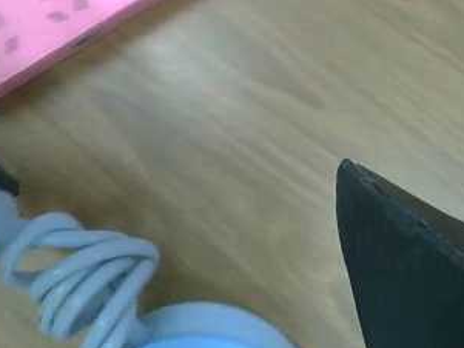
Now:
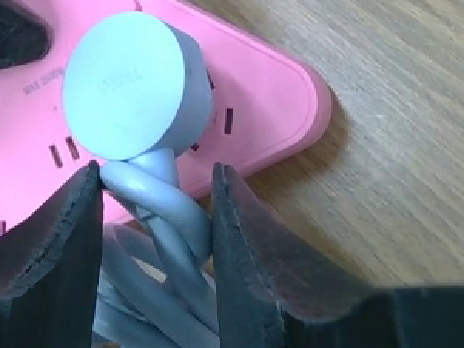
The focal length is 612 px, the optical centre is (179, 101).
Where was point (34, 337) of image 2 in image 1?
on the gripper
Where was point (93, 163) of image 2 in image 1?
moved
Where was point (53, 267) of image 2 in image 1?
on the gripper
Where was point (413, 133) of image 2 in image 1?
out of view
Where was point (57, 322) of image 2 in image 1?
on the gripper
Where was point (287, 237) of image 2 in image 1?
on the gripper
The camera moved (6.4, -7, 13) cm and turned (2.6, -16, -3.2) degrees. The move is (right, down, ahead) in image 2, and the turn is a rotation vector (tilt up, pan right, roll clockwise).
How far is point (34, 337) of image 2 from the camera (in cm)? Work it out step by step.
Same point in image 1: it moves with the camera, so can't triangulate
Depth by eye ≈ 7.0 cm
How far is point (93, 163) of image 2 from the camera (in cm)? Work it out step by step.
Same point in image 1: it moved, so can't triangulate
Depth by eye ≈ 14.8 cm
